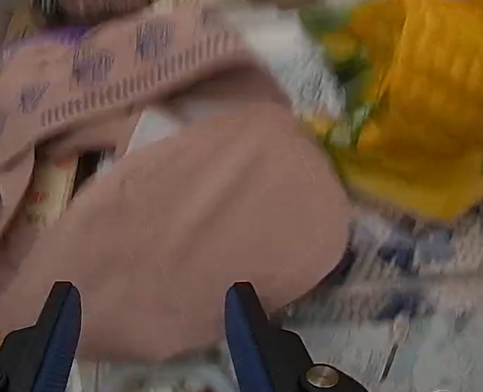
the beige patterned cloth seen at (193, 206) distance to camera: 132 mm
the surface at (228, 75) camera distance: 145 mm
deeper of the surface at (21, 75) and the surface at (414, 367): the surface at (21, 75)
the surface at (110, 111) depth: 152 mm
